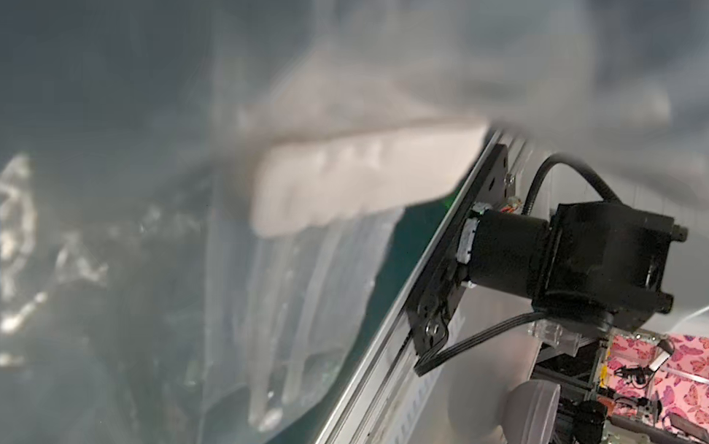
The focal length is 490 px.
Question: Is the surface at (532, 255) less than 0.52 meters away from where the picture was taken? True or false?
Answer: true

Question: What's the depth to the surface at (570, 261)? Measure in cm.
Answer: about 34.0 centimeters

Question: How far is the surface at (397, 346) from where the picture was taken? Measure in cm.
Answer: about 35.0 centimeters

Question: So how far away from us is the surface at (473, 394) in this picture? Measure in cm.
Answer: about 54.4 centimeters

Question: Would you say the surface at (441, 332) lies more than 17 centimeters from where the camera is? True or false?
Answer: true

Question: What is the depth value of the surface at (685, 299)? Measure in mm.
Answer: about 323 millimeters

